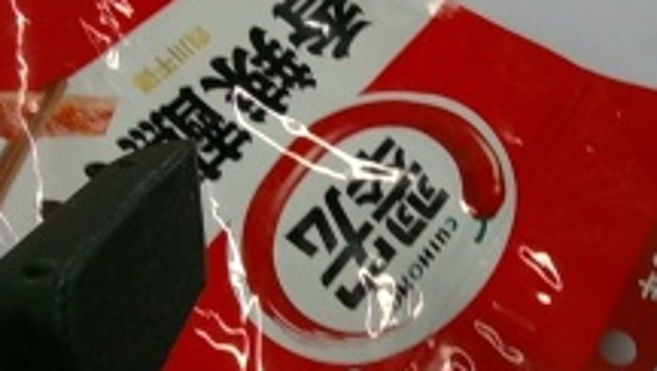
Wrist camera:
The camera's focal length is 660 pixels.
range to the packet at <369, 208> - 17.3 cm
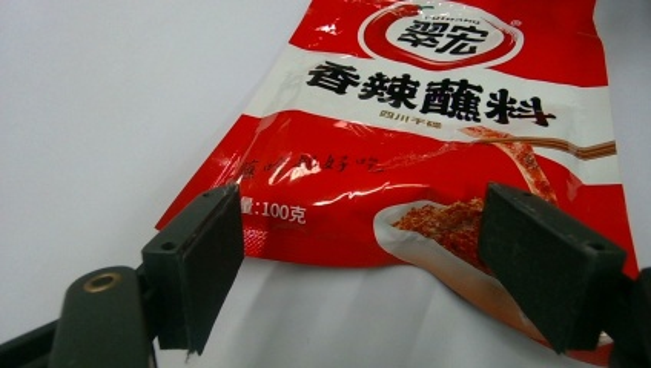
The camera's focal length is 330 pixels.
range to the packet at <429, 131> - 13.3 cm
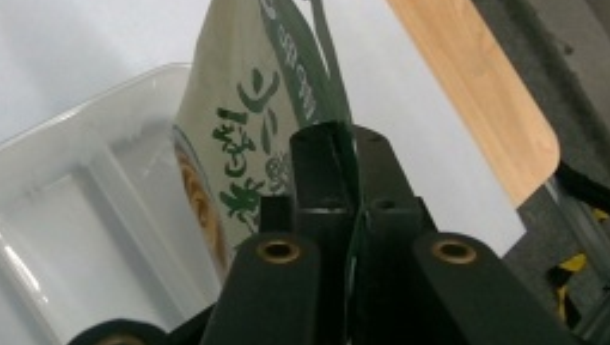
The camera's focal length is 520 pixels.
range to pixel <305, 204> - 8.1 cm
